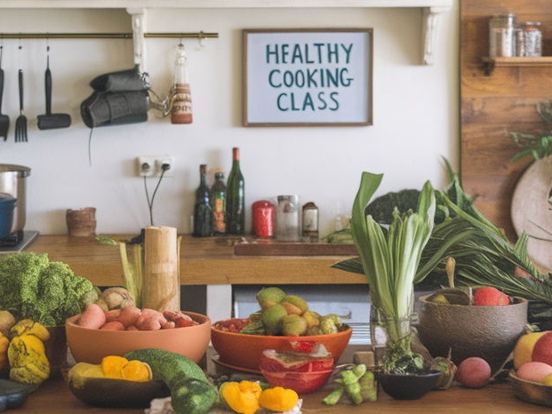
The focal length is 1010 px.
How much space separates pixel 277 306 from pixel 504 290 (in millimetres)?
518

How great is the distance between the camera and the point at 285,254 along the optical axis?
11.9ft

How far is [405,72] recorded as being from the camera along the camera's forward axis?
13.4 feet

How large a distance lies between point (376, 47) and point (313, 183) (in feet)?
1.97

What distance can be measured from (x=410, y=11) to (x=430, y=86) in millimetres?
312

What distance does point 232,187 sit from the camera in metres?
4.06

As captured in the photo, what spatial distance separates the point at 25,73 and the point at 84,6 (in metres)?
0.44

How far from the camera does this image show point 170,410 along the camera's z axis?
1.64m

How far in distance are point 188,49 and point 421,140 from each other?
39.8 inches

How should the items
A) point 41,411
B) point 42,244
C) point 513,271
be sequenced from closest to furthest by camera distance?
point 41,411, point 513,271, point 42,244

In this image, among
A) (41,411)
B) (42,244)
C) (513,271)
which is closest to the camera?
(41,411)

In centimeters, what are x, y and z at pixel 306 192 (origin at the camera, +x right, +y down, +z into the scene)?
(12, -6, 412)

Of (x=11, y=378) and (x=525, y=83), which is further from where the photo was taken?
(x=525, y=83)

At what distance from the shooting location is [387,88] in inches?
161

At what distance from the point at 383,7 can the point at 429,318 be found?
233cm

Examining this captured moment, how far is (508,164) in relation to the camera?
408cm

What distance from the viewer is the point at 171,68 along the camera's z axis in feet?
13.2

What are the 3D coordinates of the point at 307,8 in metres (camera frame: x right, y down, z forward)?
(0.12, -0.78, 3.99)

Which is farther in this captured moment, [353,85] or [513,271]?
[353,85]

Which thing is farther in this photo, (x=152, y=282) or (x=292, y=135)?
(x=292, y=135)

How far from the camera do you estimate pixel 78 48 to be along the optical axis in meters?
4.01

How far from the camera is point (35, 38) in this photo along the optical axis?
3.99m

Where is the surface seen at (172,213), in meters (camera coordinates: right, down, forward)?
(-0.42, 0.03, 4.10)
